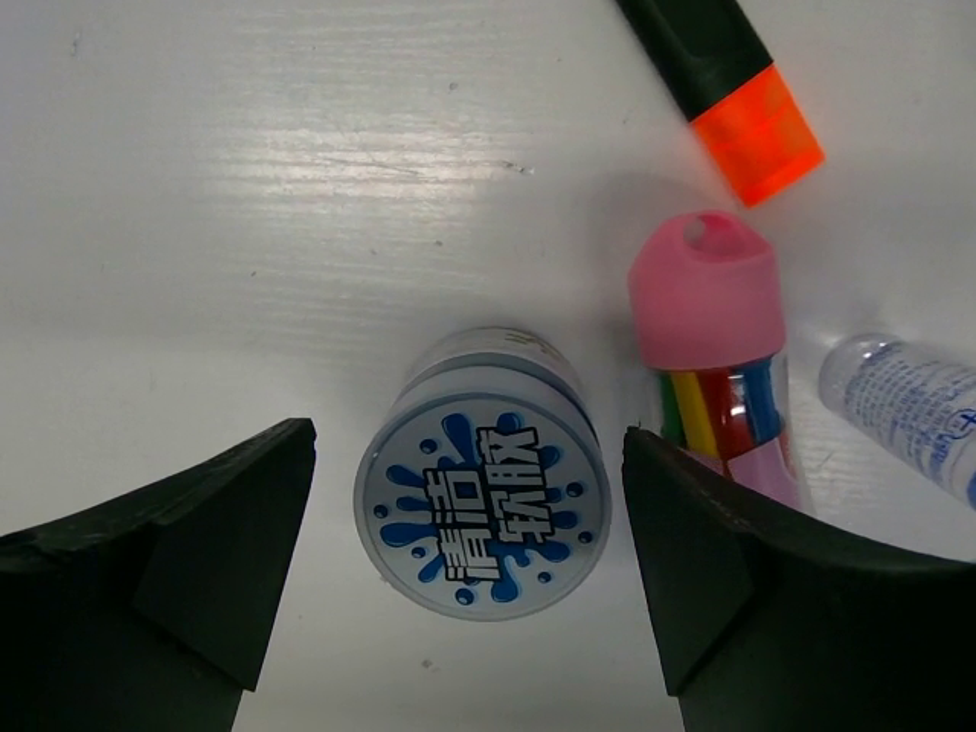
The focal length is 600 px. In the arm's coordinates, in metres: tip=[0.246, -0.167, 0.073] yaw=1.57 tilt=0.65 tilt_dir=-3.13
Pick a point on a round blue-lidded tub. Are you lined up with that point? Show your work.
Round blue-lidded tub: at (482, 496)
Going straight down, the gripper lands at: (463, 438)
Offset right in the picture ~ 0.005 m
Offset up in the picture ~ -0.012 m
Picture right, in the arm's axes = (cos(yaw), sin(yaw)) = (cos(1.57), sin(1.57)) = (0.001, 1.000)
Picture up, in the arm's axes = (-sin(yaw), cos(yaw)) = (-1.000, 0.001)
Move = offset right * picture right + offset up * picture up = 0.005 * (0.001, 1.000) + (-0.012) * (-1.000, 0.001) = (0.012, 0.005) m
Target = tip + move = (0.246, -0.167) + (0.012, 0.005) = (0.258, -0.162) m
Distance to move = sqrt(0.012**2 + 0.005**2) = 0.013 m
Lined up (within 0.02 m)? 0.013 < 0.02, so yes
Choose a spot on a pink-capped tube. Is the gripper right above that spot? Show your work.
Pink-capped tube: at (708, 319)
Going straight down, the gripper lands at: (463, 438)
Offset right in the picture ~ 0.065 m
Offset up in the picture ~ 0.027 m
Picture right, in the arm's axes = (cos(yaw), sin(yaw)) = (cos(1.57), sin(1.57)) = (0.001, 1.000)
Picture up, in the arm's axes = (-sin(yaw), cos(yaw)) = (-1.000, 0.001)
Move = offset right * picture right + offset up * picture up = 0.065 * (0.001, 1.000) + 0.027 * (-1.000, 0.001) = (-0.027, 0.065) m
Target = tip + move = (0.246, -0.167) + (-0.027, 0.065) = (0.219, -0.102) m
Distance to move = sqrt((-0.027)**2 + 0.065**2) = 0.070 m
Lined up (within 0.02 m)? 0.070 >= 0.02, so no
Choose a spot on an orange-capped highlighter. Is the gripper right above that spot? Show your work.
Orange-capped highlighter: at (734, 90)
Going straight down, the gripper lands at: (463, 438)
Offset right in the picture ~ 0.074 m
Offset up in the picture ~ 0.089 m
Picture right, in the arm's axes = (cos(yaw), sin(yaw)) = (cos(1.57), sin(1.57)) = (0.001, 1.000)
Picture up, in the arm's axes = (-sin(yaw), cos(yaw)) = (-1.000, 0.001)
Move = offset right * picture right + offset up * picture up = 0.074 * (0.001, 1.000) + 0.089 * (-1.000, 0.001) = (-0.089, 0.074) m
Target = tip + move = (0.246, -0.167) + (-0.089, 0.074) = (0.157, -0.093) m
Distance to move = sqrt((-0.089)**2 + 0.074**2) = 0.116 m
Lined up (within 0.02 m)? 0.116 >= 0.02, so no
